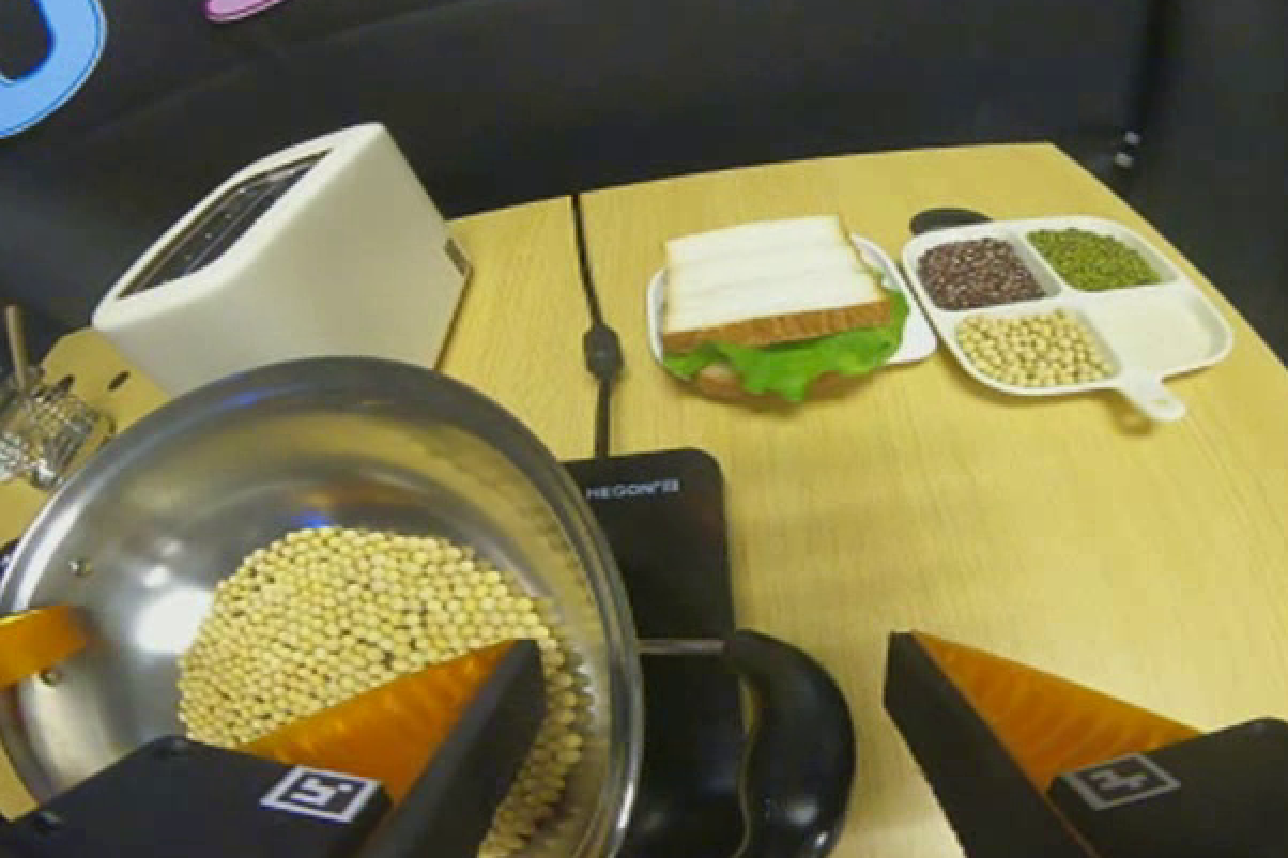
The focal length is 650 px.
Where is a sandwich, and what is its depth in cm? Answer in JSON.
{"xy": [782, 315], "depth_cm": 27.2}
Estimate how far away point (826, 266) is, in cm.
28.8
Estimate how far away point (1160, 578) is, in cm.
19.7
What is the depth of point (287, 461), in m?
0.207
